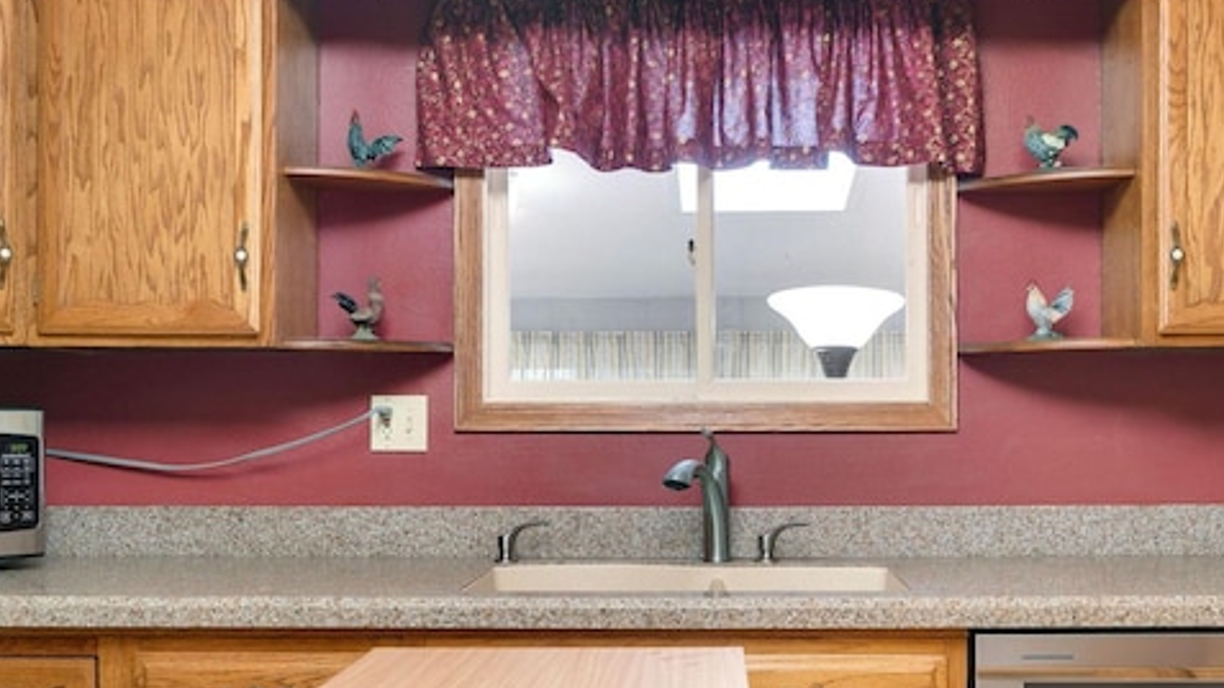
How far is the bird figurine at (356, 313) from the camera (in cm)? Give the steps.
Endpoints: (341, 290), (359, 340)
Real size: about 11.3 cm
Apparent size = sqrt((359 - 341)^2 + (340 - 290)^2) = 53 px
Focal length: about 1210 px
Distance = focal length * real size / apparent size = 1210 * 11.3 / 53 = 258.0 cm
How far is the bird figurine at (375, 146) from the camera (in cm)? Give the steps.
Endpoints: (348, 120), (399, 148)
Real size: about 12.3 cm
Apparent size = sqrt((399 - 348)^2 + (148 - 120)^2) = 58 px
Distance = focal length * real size / apparent size = 1210 * 12.3 / 58 = 256.6 cm
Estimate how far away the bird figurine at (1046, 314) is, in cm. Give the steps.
Endpoints: (1034, 283), (1034, 339)
Real size: about 11.7 cm
Apparent size = 339 - 283 = 56 px
Distance = focal length * real size / apparent size = 1210 * 11.7 / 56 = 252.8 cm
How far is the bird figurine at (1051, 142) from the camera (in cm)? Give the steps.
Endpoints: (1023, 138), (1079, 138)
Real size: about 11.6 cm
Apparent size = 1079 - 1023 = 56 px
Distance = focal length * real size / apparent size = 1210 * 11.6 / 56 = 250.6 cm
